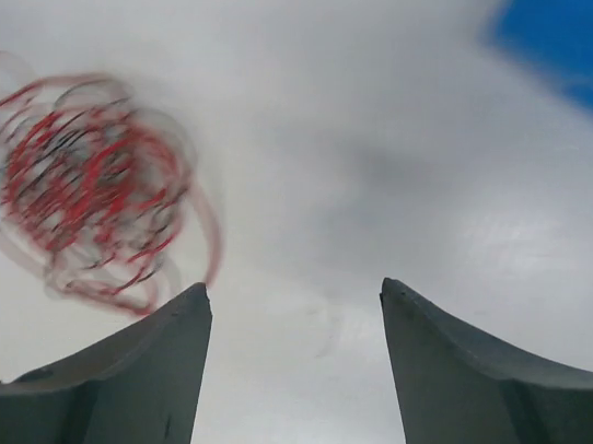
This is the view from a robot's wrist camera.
Let me know whether the spot at x=187, y=67 is farther from the camera than 60 centimeters.
a: No
b: Yes
a
Let me know whether the spot at x=67, y=136 is farther from the camera than 45 centimeters.
a: Yes
b: No
b
Let me know whether the spot at x=404, y=387 is farther from the camera than 30 centimeters.
a: No
b: Yes
a
Let me know whether the spot at x=83, y=113 is farther from the camera than 20 centimeters.
a: Yes
b: No
a
